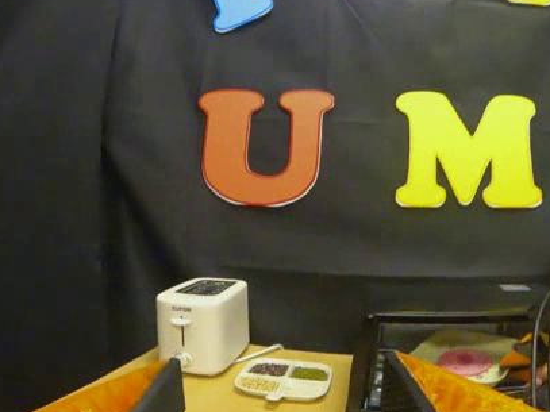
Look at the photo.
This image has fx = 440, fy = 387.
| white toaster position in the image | (202,324) |
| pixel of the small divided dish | (284,378) |
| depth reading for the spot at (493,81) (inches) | 34 |
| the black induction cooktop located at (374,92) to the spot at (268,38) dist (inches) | can't see any black induction cooktop |
